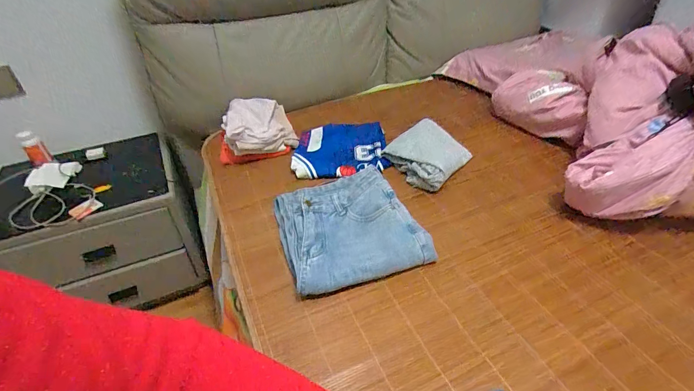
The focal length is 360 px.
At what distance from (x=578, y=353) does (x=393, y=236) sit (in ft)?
1.059

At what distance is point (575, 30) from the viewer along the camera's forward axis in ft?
4.571

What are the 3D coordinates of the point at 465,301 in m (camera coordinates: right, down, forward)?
(0.198, 0.178, 0.595)

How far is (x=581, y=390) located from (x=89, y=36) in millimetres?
1385

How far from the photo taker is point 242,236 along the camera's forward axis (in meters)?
0.727

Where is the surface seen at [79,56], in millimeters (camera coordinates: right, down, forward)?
(-798, -414, 1064)

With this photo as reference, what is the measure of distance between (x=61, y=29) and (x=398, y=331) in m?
1.229

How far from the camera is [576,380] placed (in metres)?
0.494

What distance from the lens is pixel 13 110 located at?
42.68 inches

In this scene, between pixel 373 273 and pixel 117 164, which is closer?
pixel 373 273

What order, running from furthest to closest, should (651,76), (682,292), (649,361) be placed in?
1. (651,76)
2. (682,292)
3. (649,361)

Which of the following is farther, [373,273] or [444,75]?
[444,75]

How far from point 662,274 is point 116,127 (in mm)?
1472

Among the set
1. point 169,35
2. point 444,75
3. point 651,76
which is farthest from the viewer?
point 444,75

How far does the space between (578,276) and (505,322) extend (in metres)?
0.185

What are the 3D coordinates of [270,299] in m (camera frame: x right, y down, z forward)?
(-0.130, 0.178, 0.611)

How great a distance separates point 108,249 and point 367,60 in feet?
3.342

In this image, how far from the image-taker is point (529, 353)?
52.7 centimetres

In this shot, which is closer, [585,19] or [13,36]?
[13,36]

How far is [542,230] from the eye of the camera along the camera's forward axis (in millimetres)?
724

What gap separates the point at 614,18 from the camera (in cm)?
135.6

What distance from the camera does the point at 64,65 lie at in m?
1.082

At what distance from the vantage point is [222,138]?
97.8 cm
